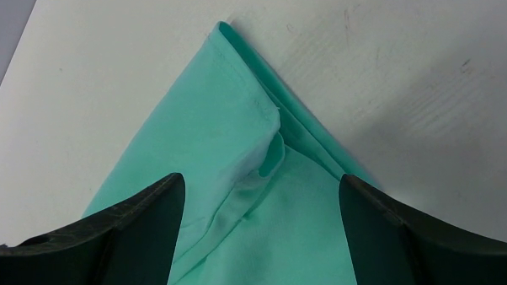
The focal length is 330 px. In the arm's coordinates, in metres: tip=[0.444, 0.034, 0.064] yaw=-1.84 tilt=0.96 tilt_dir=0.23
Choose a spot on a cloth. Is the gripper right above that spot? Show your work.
Cloth: at (262, 268)
Where the gripper would land: (307, 161)
Error right in the image ~ -0.031 m
Error up in the image ~ -0.073 m
Image right, in the arm's axes = (cos(yaw), sin(yaw)) = (cos(-1.84), sin(-1.84)) = (-0.266, -0.964)
Image up, in the arm's axes = (-sin(yaw), cos(yaw)) = (0.964, -0.266)
Move = error right * image right + error up * image up = -0.031 * (-0.266, -0.964) + (-0.073) * (0.964, -0.266) = (-0.062, 0.049) m
Goal = tip + move = (0.444, 0.034) + (-0.062, 0.049) = (0.382, 0.083) m
Distance to move = sqrt((-0.062)**2 + 0.049**2) = 0.079 m
Lined up (within 0.02 m)? 0.079 >= 0.02, so no
